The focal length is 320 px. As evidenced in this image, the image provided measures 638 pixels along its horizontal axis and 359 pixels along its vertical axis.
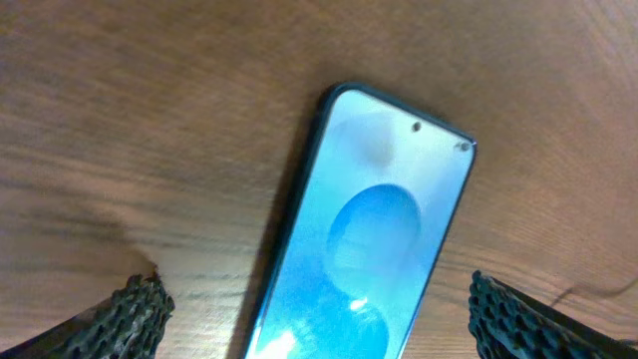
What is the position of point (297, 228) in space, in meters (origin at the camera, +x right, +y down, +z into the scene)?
(-0.007, 0.015, 0.102)

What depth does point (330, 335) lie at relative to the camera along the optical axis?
12.0 cm

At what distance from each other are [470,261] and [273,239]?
107 millimetres

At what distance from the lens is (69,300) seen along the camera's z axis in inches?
3.32

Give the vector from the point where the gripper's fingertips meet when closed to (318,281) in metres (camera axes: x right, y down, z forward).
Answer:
(0.001, 0.001, 0.016)

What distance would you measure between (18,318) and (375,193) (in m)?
0.104

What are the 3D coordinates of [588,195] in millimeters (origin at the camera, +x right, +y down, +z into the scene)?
(168, 10, 200)

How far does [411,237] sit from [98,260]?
0.102 metres

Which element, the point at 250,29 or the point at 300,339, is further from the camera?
the point at 300,339

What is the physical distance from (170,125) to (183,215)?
26 millimetres

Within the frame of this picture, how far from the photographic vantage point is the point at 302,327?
11.3 centimetres

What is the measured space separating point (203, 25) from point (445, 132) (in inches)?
3.40

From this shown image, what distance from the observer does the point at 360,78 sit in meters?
0.107

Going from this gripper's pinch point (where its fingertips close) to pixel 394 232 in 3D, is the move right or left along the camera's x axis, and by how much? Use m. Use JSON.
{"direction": "right", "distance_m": 0.029}

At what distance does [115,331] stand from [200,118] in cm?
5.5

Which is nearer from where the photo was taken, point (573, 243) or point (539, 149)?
point (539, 149)

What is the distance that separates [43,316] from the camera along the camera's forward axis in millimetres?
83

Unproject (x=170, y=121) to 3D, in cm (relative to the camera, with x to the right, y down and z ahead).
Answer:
(-3.9, -1.6, 8.4)

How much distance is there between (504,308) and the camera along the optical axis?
80mm

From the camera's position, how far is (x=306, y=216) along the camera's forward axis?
102 millimetres

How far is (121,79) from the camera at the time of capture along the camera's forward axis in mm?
77

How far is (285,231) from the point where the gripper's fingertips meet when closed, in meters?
0.022

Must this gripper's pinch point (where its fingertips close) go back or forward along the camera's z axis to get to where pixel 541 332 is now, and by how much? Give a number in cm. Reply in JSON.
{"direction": "back", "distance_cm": 2.8}

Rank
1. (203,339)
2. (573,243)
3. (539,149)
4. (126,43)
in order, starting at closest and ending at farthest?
(126,43) → (203,339) → (539,149) → (573,243)

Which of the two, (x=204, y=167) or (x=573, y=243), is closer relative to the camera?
(x=204, y=167)

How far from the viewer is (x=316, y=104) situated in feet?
0.335

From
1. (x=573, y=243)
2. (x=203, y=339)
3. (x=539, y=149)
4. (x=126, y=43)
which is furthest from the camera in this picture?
(x=573, y=243)
